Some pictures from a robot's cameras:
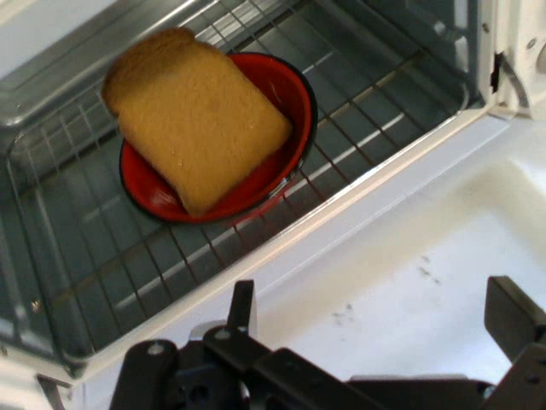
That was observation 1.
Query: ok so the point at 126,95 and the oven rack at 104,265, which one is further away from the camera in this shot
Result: oven rack at 104,265
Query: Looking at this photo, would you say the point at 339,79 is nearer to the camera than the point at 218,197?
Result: No
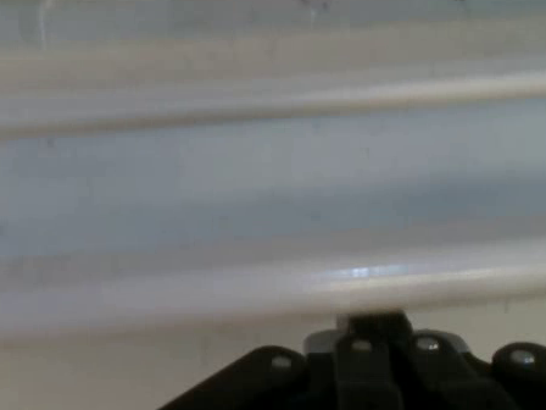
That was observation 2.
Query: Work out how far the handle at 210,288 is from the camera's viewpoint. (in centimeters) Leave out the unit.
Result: 15.8
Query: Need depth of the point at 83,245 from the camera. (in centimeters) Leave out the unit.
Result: 29.6
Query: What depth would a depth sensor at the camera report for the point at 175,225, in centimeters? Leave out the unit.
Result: 30.4
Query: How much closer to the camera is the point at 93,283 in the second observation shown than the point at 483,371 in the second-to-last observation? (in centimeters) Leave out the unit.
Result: 19.8
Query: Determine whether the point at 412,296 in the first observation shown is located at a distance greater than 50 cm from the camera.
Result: No
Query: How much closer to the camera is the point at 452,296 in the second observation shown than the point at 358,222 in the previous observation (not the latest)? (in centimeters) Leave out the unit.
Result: 23.6
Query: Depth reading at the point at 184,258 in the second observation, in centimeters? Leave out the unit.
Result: 16.3
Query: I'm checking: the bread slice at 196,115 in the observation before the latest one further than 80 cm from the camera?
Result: No
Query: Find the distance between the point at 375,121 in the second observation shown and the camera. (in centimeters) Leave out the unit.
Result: 33.7
